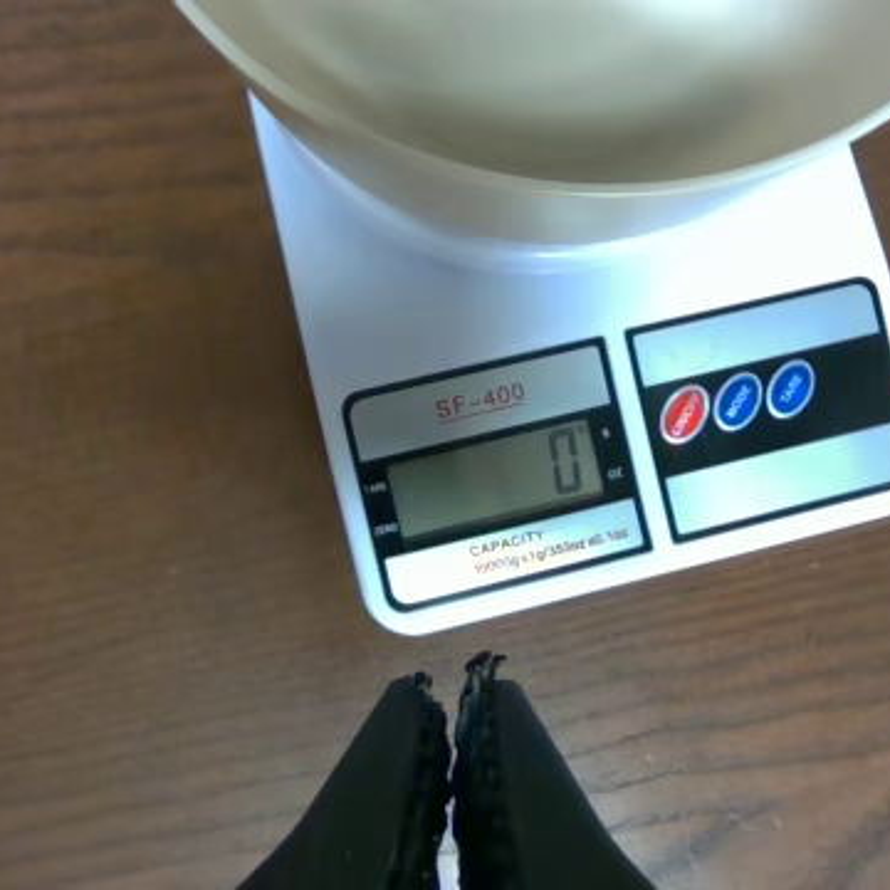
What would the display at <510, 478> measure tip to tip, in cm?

5.0 cm

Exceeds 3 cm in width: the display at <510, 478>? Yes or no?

No

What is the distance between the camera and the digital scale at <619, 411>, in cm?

20.2 cm

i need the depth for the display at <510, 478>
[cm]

20.0 cm

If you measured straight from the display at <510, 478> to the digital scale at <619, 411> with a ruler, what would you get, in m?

0.032 m

